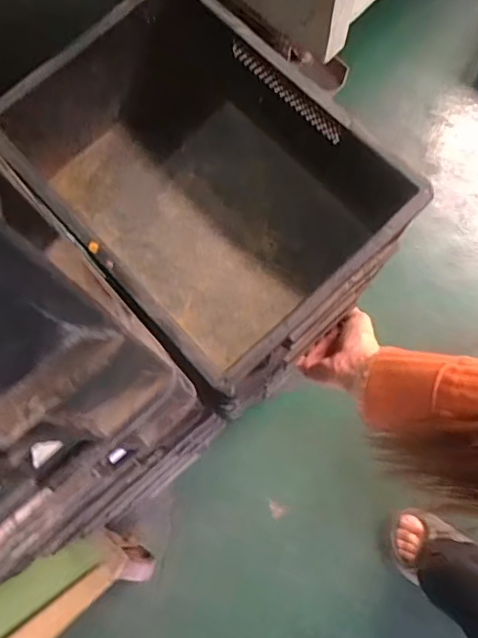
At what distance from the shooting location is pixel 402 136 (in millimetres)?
1050

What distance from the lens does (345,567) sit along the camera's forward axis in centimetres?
91.7

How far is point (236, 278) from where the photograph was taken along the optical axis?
53.7 cm

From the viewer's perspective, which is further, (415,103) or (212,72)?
(415,103)

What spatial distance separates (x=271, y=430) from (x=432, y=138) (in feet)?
2.263

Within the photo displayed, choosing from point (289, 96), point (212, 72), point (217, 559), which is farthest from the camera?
point (217, 559)

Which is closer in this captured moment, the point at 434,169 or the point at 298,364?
the point at 298,364

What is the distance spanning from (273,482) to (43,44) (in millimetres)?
1414

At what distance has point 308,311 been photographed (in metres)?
0.410

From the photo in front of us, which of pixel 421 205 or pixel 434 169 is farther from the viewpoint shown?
pixel 434 169

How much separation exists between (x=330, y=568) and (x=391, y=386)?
63.0 centimetres

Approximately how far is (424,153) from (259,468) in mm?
721

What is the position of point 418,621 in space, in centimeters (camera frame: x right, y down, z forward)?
(30.5, 51.3, 86.8)

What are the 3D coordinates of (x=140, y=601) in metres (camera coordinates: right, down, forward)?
(-0.168, 0.482, 0.867)

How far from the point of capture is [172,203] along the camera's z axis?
0.561 m

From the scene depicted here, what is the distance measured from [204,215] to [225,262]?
0.060m

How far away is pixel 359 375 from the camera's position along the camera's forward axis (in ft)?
1.537

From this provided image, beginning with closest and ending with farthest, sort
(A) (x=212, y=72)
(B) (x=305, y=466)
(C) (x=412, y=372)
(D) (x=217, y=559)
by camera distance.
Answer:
(C) (x=412, y=372) < (A) (x=212, y=72) < (D) (x=217, y=559) < (B) (x=305, y=466)

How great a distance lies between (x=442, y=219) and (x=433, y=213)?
0.85 inches

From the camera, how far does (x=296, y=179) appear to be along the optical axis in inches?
21.98

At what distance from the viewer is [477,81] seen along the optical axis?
1.233 m

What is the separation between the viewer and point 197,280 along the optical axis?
537 millimetres

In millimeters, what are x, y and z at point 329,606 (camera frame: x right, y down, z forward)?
(157, 502, 891)
